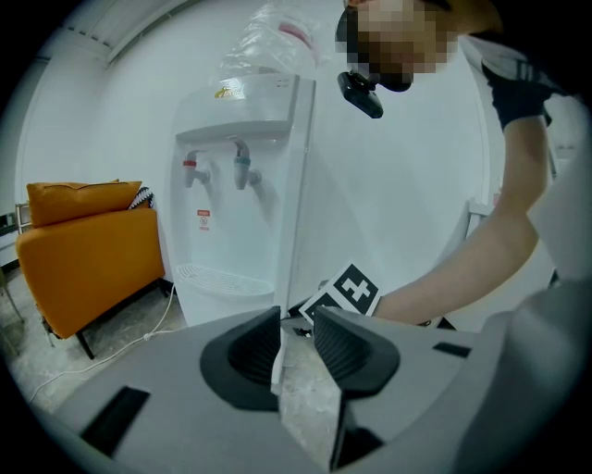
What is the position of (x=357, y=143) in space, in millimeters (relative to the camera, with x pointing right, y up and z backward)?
(219, 339, -424)

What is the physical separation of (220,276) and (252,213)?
152 mm

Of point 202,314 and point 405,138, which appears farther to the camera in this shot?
point 405,138

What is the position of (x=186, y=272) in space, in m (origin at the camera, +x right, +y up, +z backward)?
(-0.242, -0.078, -0.256)

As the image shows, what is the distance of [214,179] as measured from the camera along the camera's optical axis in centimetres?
23.8

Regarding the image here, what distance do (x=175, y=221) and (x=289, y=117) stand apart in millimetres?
299

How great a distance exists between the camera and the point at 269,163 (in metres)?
0.220

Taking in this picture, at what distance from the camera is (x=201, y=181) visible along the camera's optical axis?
9.44 inches

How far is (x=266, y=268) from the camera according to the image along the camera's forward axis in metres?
0.267

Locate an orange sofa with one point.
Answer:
(83, 250)

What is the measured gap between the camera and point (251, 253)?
0.263 m

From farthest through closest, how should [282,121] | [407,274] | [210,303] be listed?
[407,274], [210,303], [282,121]

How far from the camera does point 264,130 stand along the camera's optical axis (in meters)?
0.194

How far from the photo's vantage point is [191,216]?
0.849 ft

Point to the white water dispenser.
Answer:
(236,185)

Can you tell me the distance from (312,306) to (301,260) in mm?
381

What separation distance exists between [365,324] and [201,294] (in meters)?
0.342

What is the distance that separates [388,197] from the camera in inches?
18.21

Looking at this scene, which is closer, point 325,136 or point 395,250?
point 325,136
